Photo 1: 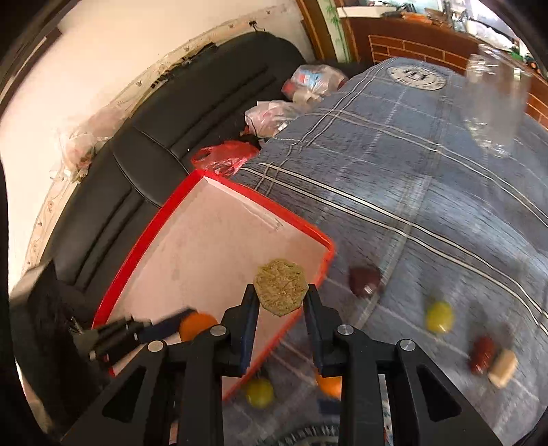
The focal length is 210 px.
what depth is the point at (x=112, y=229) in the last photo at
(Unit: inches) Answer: The point at (x=112, y=229) in the last photo has a depth from the camera of 27.1 inches.
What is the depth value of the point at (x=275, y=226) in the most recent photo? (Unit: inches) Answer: The image puts the point at (x=275, y=226) in the most recent photo at a depth of 8.5 inches.
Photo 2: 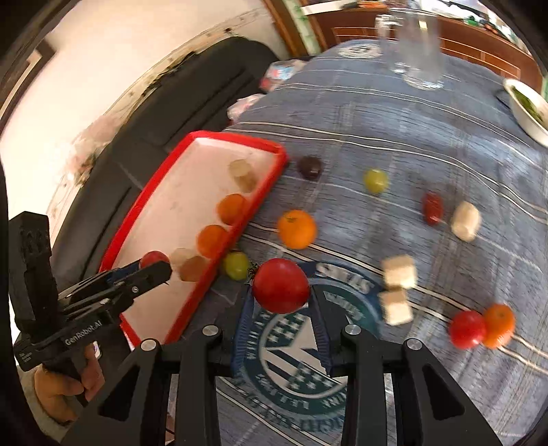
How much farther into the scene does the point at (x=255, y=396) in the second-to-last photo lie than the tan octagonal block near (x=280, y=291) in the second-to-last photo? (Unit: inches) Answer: The camera's distance to the point at (x=255, y=396) in the second-to-last photo is greater than its distance to the tan octagonal block near (x=280, y=291) in the second-to-last photo by 1.1 inches.
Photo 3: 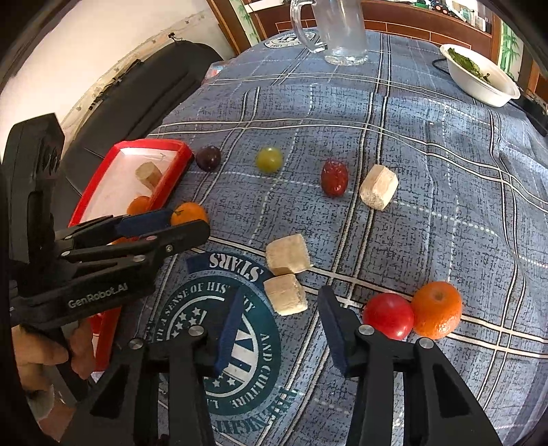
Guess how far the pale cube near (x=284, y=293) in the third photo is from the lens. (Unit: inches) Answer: In camera coordinates, the pale cube near (x=284, y=293) in the third photo has a depth of 4.8 inches.
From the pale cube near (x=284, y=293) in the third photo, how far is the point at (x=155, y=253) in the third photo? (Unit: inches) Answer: Taking depth into account, the pale cube near (x=284, y=293) in the third photo and the point at (x=155, y=253) in the third photo are 3.1 inches apart.
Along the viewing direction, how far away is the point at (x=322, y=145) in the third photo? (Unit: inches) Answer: The distance between the camera and the point at (x=322, y=145) in the third photo comes out to 7.2 inches.
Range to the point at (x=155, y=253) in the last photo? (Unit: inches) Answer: By my estimate, the point at (x=155, y=253) in the last photo is 4.1 inches from the camera.
